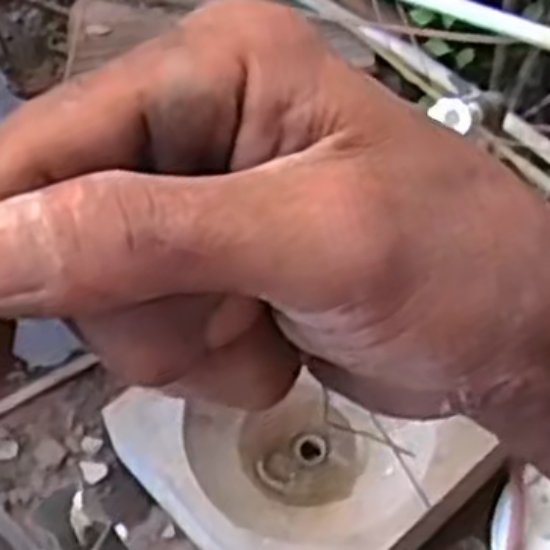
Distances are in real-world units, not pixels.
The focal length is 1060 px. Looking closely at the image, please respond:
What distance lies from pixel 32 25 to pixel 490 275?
2.024m

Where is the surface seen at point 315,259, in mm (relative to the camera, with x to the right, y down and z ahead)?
(7, -3, 178)

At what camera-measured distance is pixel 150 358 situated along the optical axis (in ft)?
0.648

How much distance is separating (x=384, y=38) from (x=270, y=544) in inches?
25.58

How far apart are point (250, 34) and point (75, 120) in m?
0.037

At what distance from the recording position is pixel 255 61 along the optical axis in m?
0.198

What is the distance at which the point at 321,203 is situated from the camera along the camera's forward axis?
0.591ft

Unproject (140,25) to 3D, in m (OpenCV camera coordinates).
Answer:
(-0.204, -0.379, 1.602)

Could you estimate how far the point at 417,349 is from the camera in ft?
0.633

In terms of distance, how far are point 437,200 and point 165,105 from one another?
53 mm

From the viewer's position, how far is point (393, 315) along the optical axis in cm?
18.8

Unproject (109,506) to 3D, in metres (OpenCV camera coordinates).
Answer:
(-0.240, 0.338, 1.603)

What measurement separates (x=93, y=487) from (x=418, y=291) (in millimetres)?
1470

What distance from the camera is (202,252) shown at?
0.180 meters

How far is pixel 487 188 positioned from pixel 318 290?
0.046 m

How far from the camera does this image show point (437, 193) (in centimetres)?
19.5

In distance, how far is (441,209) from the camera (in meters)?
0.193

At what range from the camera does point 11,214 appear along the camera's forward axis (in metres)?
0.183
